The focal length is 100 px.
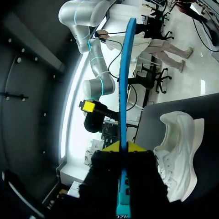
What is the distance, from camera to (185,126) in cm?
17.0

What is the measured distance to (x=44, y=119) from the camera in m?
2.852

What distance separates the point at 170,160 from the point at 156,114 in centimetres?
39.5

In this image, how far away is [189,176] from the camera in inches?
5.04

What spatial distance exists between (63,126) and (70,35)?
350.8 centimetres

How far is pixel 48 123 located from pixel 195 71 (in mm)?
4318

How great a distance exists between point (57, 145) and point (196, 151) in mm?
4159

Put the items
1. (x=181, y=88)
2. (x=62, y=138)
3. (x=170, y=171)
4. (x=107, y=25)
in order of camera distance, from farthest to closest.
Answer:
(x=107, y=25)
(x=62, y=138)
(x=181, y=88)
(x=170, y=171)

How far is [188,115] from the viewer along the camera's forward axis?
0.184 m

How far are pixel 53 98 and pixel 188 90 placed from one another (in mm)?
3890

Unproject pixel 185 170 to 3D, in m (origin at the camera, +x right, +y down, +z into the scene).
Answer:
(0.165, 0.145, 0.134)

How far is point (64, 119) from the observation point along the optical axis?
2826mm

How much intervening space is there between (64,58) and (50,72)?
33.14 inches

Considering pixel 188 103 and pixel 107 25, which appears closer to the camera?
pixel 188 103

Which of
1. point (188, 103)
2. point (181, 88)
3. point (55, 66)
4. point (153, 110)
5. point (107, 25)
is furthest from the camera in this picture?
point (107, 25)

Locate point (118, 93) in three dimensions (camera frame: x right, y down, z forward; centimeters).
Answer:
(27.0, -52.6, 308.6)

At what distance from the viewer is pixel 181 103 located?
29.0 cm

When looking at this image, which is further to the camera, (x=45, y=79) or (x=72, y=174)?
(x=72, y=174)

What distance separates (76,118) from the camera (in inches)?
130.63

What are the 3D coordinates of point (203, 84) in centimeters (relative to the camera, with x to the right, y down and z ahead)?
(116.8, -31.6, 74.5)

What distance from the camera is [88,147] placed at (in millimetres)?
3312

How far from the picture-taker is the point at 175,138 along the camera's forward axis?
198mm

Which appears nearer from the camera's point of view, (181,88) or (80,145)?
(181,88)
